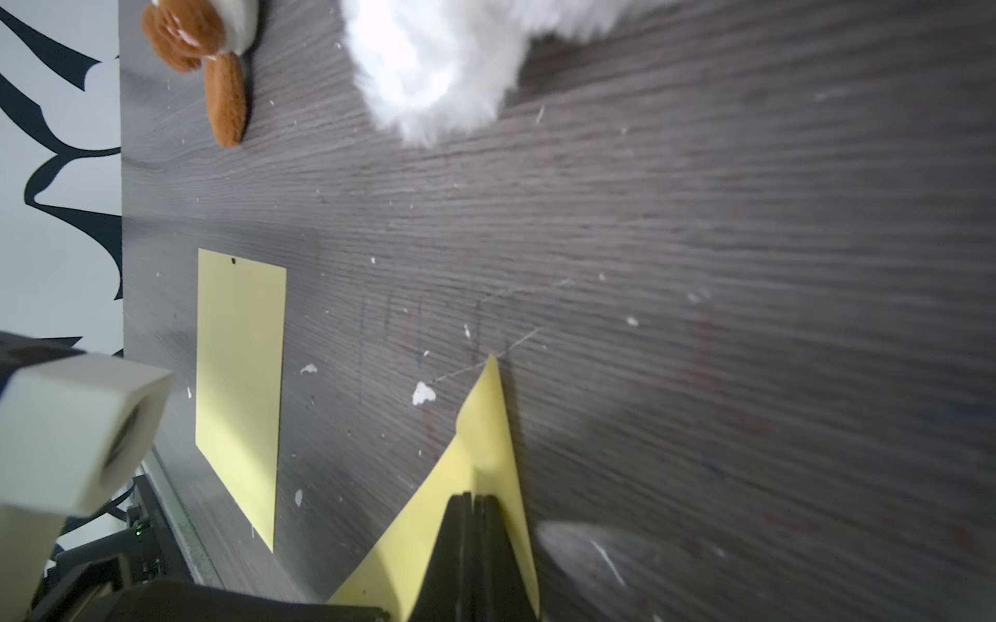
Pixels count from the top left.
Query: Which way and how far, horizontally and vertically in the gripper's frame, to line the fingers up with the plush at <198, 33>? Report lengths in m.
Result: You'd move 0.133 m to the left and 0.124 m up.
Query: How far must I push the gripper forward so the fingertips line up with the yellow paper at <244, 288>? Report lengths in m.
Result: I'd say 0.125 m.
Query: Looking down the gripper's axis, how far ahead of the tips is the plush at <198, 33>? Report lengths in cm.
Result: Around 13.4 cm forward.
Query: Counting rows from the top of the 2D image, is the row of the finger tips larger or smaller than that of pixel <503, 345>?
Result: The row number is larger for the finger tips.
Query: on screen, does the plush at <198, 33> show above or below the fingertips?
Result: The plush at <198, 33> appears above the fingertips in the picture.
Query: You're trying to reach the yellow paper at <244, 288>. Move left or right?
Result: My answer: left.
